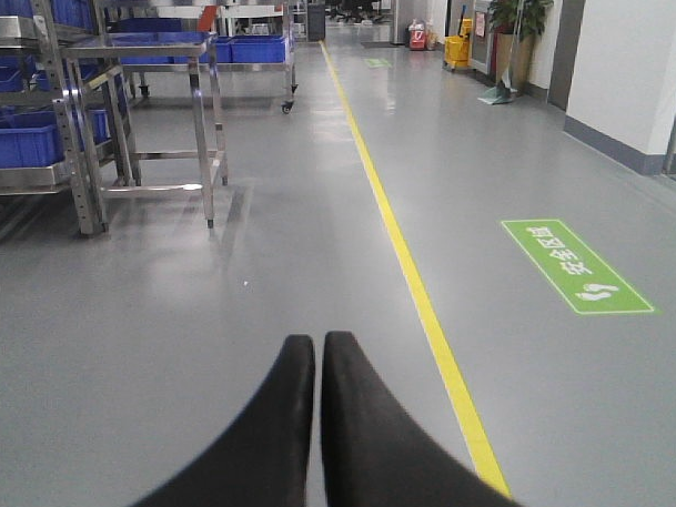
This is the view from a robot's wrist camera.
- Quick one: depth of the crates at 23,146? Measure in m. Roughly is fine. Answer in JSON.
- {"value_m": 2.02}
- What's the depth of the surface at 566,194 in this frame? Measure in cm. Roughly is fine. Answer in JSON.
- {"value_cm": 276}
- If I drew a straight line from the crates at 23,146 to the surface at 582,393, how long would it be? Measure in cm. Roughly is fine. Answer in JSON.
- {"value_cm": 204}
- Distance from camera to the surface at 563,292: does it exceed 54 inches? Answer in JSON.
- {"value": true}
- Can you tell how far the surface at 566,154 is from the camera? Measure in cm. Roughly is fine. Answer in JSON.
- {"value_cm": 334}
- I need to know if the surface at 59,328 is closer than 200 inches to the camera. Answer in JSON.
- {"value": true}
